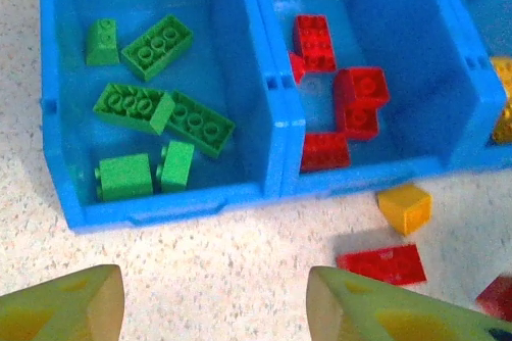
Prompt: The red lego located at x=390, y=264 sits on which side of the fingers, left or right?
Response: I'm going with right.

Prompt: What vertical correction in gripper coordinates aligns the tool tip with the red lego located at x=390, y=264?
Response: The up/down offset of the red lego located at x=390, y=264 from the tool axis, in the end effector's frame, is 161mm down.

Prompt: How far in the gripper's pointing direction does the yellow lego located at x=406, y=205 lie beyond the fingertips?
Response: 207mm.

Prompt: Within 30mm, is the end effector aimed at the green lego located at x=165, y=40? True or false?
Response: False

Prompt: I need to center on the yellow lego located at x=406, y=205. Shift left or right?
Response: Right for the yellow lego located at x=406, y=205.

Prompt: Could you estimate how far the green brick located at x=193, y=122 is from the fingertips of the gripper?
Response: About 262mm.

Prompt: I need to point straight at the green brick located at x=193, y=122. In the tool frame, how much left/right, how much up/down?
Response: The alignment correction needed for the green brick located at x=193, y=122 in the end effector's frame is 19mm left and 71mm down.

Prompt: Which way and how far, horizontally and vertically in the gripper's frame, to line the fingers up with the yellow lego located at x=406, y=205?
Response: It's 162mm right and 127mm down in the gripper's frame.

